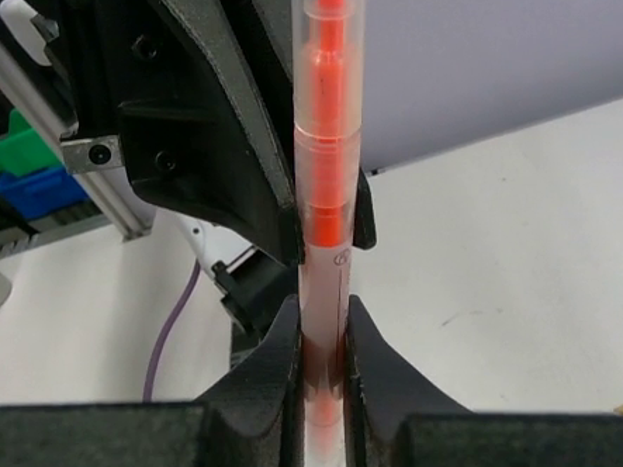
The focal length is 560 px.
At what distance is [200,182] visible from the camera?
144 millimetres

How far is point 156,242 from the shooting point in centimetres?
81.6

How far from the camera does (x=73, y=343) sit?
734mm

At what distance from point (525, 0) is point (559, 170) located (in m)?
0.210

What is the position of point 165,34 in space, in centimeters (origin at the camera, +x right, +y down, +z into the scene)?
(-3.6, -4.9, 13.6)

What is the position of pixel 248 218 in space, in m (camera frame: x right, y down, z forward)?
(-0.014, -0.003, 0.126)

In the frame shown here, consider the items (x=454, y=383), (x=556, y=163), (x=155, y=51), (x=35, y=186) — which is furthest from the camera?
(x=35, y=186)

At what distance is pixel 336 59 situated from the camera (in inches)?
3.08

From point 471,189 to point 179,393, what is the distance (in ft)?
1.375

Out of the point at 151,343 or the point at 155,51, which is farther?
the point at 151,343

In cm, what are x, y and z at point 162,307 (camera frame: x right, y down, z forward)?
(-19.2, 9.5, 72.1)

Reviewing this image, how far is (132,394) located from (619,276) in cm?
53.8

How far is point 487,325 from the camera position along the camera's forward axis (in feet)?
1.786

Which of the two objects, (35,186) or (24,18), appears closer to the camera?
(24,18)

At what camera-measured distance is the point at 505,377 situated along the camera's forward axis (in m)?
0.503

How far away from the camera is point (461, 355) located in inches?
20.97

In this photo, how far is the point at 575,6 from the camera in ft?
2.156

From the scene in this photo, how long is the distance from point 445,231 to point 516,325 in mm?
153

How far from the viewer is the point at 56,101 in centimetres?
68.8

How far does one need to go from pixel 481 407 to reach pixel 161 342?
68.4 cm

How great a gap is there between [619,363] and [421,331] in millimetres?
184

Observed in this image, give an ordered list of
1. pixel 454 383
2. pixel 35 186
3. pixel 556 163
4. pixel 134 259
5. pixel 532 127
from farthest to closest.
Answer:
pixel 35 186 → pixel 134 259 → pixel 532 127 → pixel 556 163 → pixel 454 383

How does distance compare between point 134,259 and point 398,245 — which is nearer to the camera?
point 398,245
